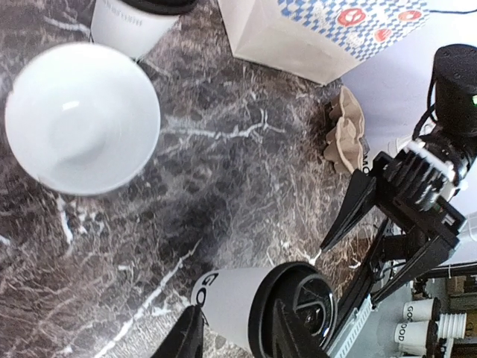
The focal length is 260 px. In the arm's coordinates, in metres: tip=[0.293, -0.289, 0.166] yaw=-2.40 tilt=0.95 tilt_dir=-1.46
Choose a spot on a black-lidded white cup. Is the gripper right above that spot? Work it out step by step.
Black-lidded white cup: at (130, 26)
Spot straight below the gripper: (130, 280)
Error right in the image ≈ -0.052 m
Error up in the image ≈ 0.189 m
Image right, in the arm's axes = (cos(yaw), sin(yaw)) = (cos(-2.40), sin(-2.40)) = (-0.737, -0.675)
Image up, in the arm's axes = (-sin(yaw), cos(yaw)) = (0.675, -0.737)
Move = error right × image right + error up × image up = -0.052 × (-0.737, -0.675) + 0.189 × (0.675, -0.737) = (0.166, -0.104) m
New position = tip + move = (0.293, -0.289) + (0.166, -0.104) = (0.459, -0.393) m
Length of the move = √(0.166² + (-0.104)²) = 0.196 m
Lined up (within 0.02 m)? 0.196 ≥ 0.02, so no
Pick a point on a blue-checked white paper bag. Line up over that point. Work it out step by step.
Blue-checked white paper bag: at (315, 40)
Spot straight below the gripper: (130, 280)
Error right in the image ≈ 0.205 m
Error up in the image ≈ 0.335 m
Image right, in the arm's axes = (cos(yaw), sin(yaw)) = (cos(-2.40), sin(-2.40)) = (-0.737, -0.675)
Image up, in the arm's axes = (-sin(yaw), cos(yaw)) = (0.675, -0.737)
Move = error right × image right + error up × image up = 0.205 × (-0.737, -0.675) + 0.335 × (0.675, -0.737) = (0.075, -0.385) m
New position = tip + move = (0.293, -0.289) + (0.075, -0.385) = (0.368, -0.674) m
Length of the move = √(0.075² + (-0.385)²) = 0.392 m
Lined up before the move (within 0.02 m)? 0.392 ≥ 0.02, so no
